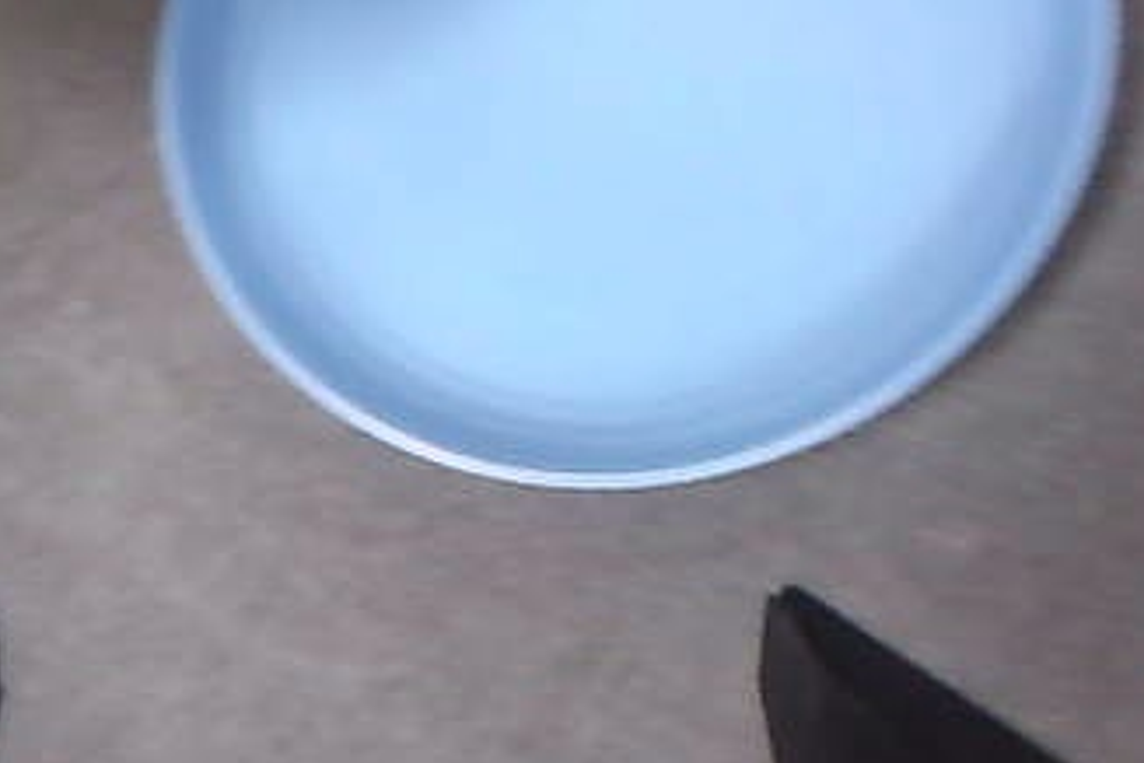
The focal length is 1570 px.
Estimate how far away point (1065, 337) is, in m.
0.32
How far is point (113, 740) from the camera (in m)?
0.34
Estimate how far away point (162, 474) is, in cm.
35.5
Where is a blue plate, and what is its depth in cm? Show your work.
Location: (641, 26)
Edges: (162, 52), (1114, 52)
Size in the image = 1114 - 162 = 952 px
Real size: about 20.0 cm
Distance = focal length * real size / size in the image = 1570 * 20.0 / 952 = 33.0 cm
